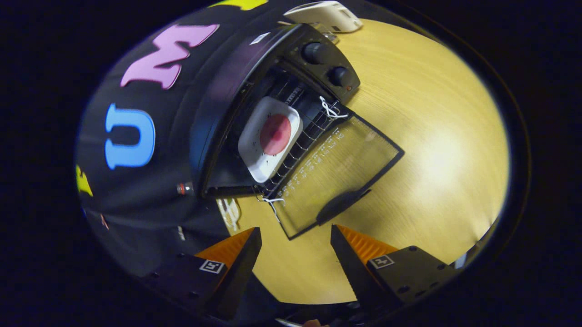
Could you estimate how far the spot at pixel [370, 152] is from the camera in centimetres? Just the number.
22.4
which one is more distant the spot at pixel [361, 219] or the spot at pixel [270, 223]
spot at pixel [270, 223]
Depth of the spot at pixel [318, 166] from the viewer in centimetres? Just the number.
28.2
